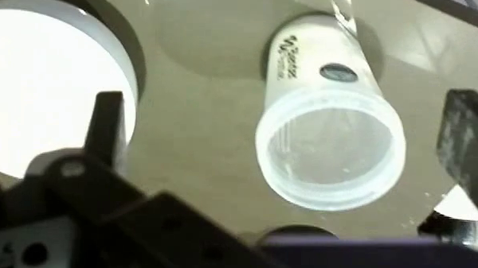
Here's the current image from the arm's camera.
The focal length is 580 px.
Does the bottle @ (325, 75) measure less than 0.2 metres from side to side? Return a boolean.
True
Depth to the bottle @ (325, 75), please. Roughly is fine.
0.38 metres
